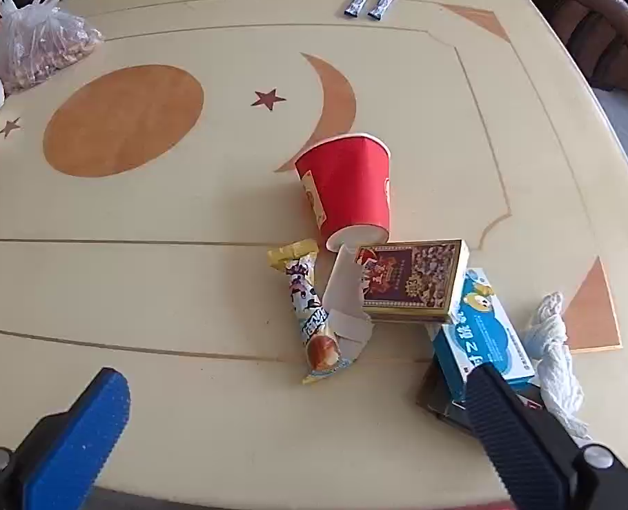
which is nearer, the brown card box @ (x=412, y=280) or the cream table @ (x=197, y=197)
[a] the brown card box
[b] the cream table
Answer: [a] the brown card box
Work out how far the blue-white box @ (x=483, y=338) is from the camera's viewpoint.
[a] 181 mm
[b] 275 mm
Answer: [b] 275 mm
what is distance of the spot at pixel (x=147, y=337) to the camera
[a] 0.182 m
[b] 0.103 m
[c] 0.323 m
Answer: [c] 0.323 m
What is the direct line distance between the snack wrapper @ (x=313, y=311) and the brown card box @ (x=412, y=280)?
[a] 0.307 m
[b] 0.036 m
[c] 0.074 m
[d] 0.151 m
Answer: [c] 0.074 m
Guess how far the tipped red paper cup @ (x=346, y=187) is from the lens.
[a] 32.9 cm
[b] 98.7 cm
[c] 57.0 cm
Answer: [a] 32.9 cm
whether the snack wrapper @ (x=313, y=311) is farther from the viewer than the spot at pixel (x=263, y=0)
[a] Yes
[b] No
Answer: [b] No
